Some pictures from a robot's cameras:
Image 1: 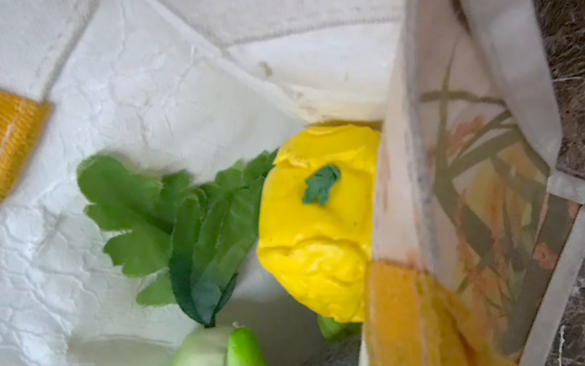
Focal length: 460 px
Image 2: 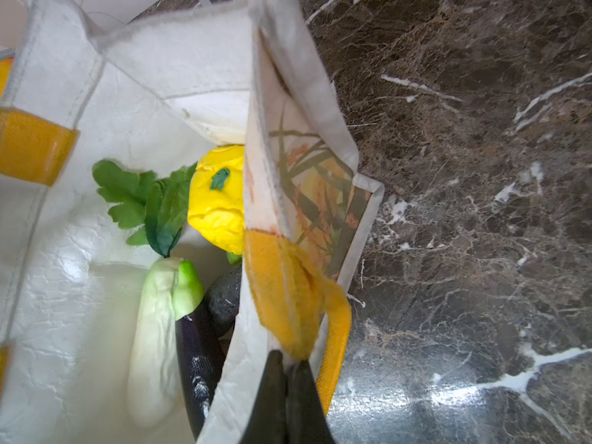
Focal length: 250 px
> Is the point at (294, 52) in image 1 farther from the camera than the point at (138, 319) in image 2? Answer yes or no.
no
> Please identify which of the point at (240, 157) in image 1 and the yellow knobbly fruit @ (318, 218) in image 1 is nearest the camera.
the yellow knobbly fruit @ (318, 218) in image 1
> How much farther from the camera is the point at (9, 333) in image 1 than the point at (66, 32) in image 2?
4.1 in
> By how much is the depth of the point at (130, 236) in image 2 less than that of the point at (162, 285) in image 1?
1.3 in
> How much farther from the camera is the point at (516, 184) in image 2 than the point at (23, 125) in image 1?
1.4 in
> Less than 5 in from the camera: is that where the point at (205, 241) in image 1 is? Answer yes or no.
no
